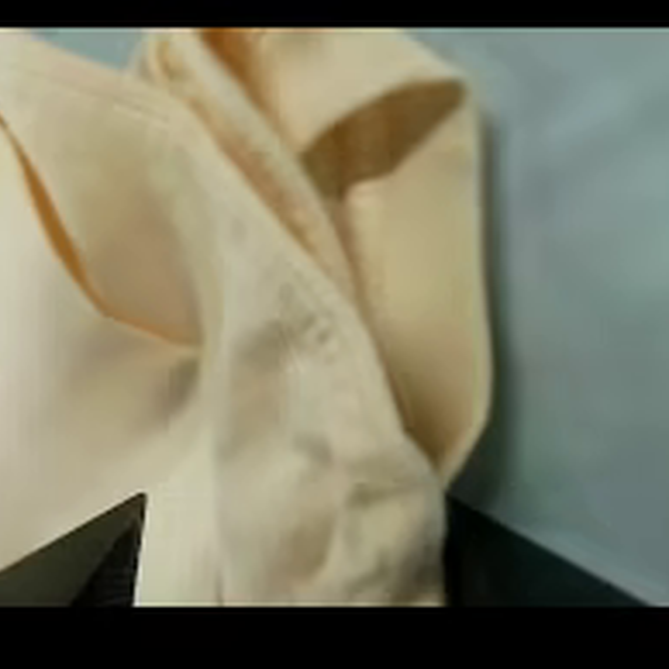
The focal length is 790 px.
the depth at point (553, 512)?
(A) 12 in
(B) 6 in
(B) 6 in
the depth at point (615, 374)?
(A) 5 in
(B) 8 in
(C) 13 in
(A) 5 in
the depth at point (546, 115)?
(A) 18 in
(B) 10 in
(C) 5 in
(C) 5 in
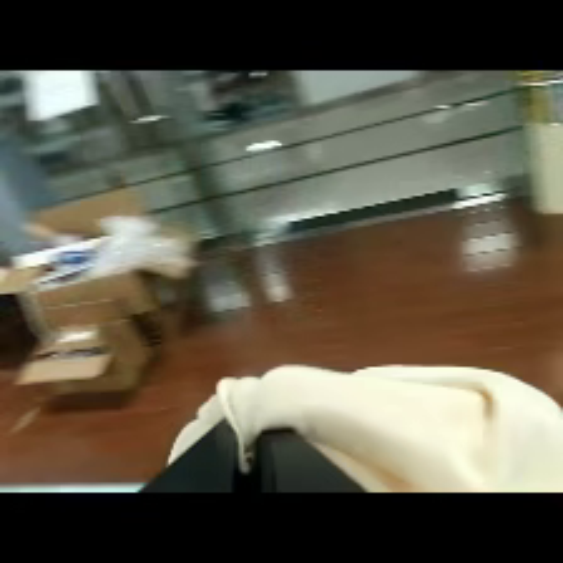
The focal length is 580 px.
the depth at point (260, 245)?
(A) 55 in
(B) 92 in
(B) 92 in
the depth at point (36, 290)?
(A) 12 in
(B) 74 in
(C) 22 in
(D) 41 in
(B) 74 in
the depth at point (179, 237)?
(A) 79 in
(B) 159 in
(A) 79 in
